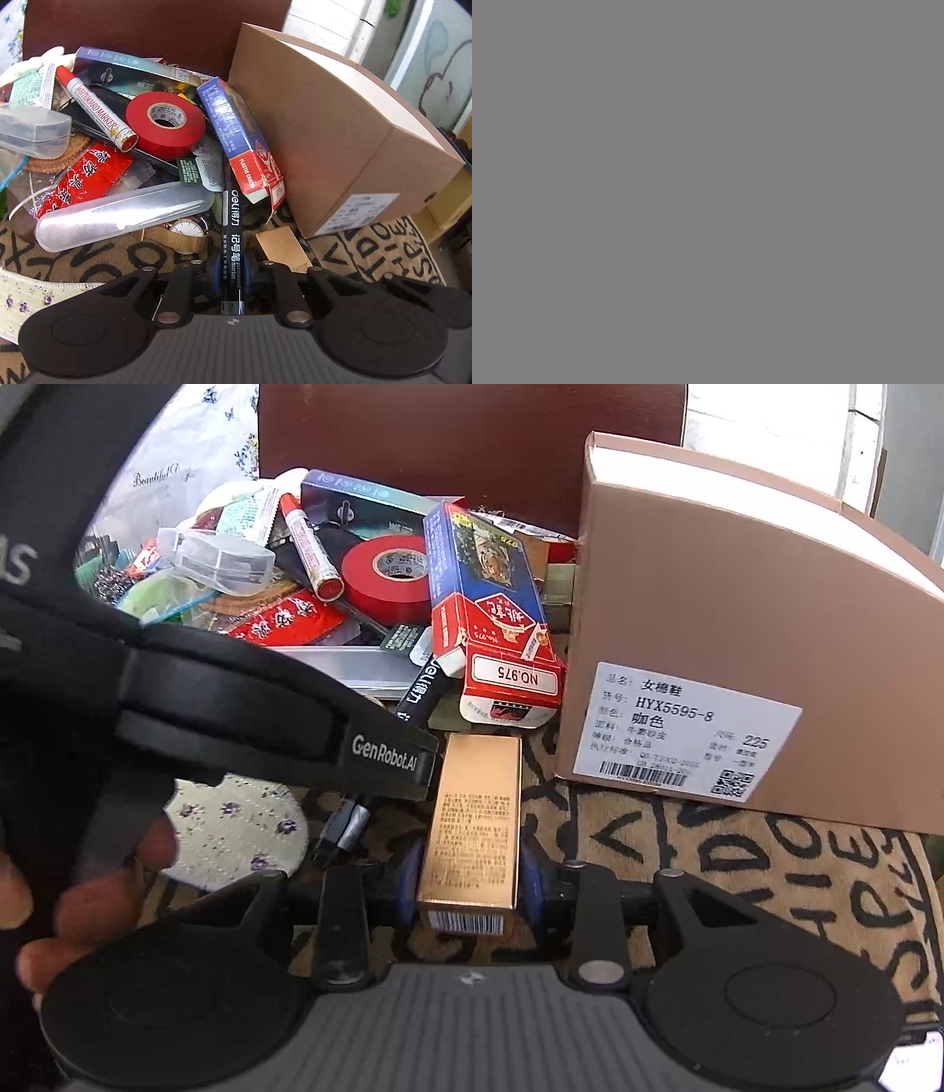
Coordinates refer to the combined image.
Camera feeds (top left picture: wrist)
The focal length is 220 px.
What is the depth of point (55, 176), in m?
0.123
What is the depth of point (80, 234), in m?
0.121
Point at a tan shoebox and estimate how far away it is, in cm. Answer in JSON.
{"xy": [339, 127], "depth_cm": 12.9}
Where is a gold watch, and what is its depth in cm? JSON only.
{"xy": [186, 232], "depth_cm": 15.5}
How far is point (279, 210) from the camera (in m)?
0.201
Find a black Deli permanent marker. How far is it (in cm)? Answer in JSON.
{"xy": [231, 225], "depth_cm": 14.1}
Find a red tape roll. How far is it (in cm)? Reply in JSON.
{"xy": [165, 124], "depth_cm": 17.0}
